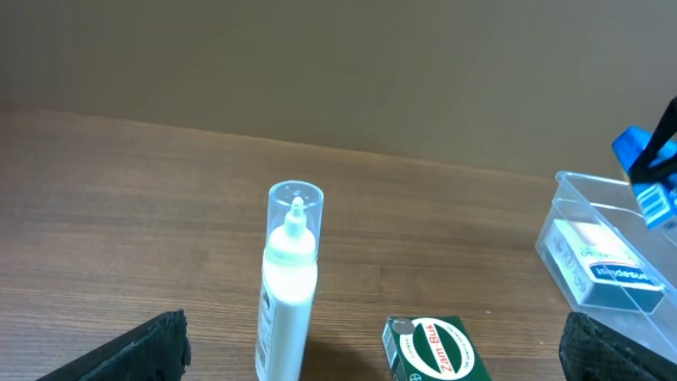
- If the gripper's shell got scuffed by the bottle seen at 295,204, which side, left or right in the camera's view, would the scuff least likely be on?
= right
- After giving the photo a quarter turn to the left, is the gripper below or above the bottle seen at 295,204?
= above
